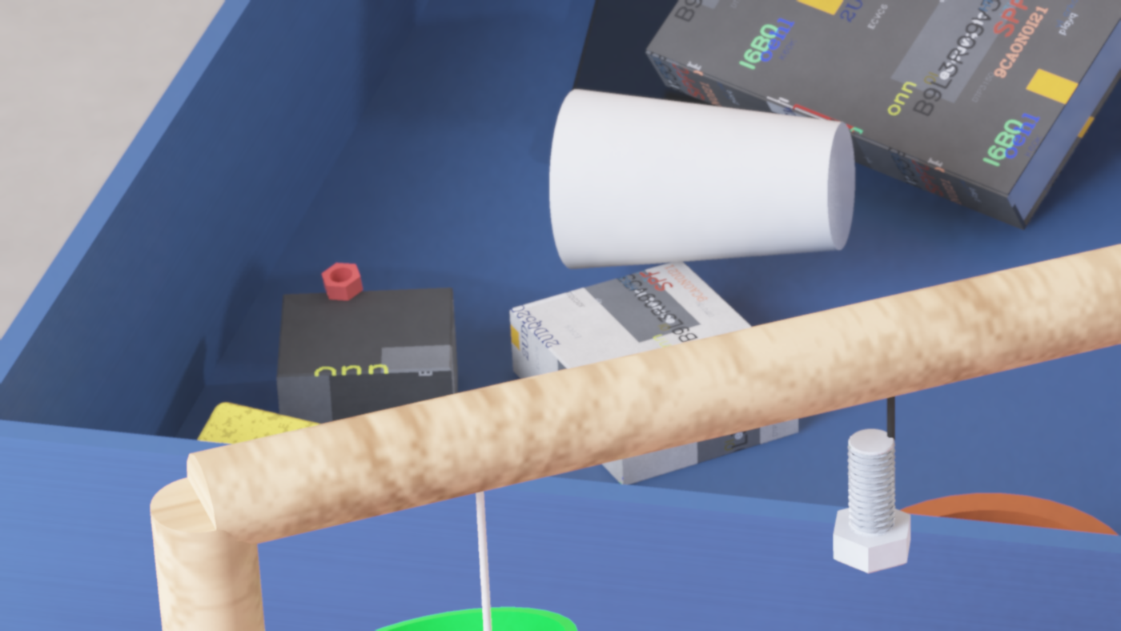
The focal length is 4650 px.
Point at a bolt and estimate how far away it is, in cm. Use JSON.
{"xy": [871, 508], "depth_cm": 118.2}
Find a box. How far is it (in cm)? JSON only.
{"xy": [365, 352], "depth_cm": 167.0}
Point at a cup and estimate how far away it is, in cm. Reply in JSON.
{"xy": [694, 182], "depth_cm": 169.8}
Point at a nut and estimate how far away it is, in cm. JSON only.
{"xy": [342, 281], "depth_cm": 170.9}
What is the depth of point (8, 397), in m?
1.519
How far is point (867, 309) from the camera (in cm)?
115.8
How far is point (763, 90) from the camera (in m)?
1.842
